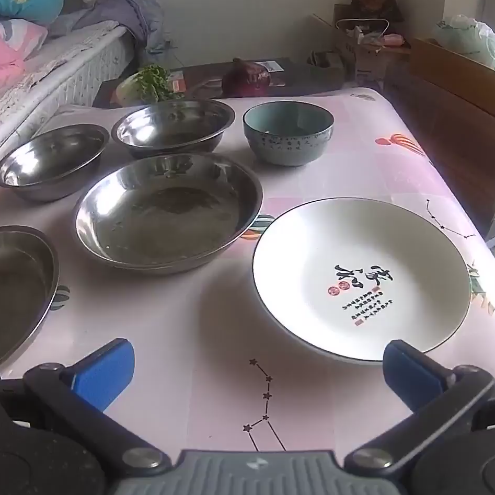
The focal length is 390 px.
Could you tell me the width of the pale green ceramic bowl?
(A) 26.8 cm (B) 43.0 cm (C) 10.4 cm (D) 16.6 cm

(C)

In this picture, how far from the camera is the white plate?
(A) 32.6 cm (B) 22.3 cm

(A)

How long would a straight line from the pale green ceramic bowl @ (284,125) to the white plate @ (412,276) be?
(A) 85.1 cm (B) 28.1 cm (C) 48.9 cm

(B)

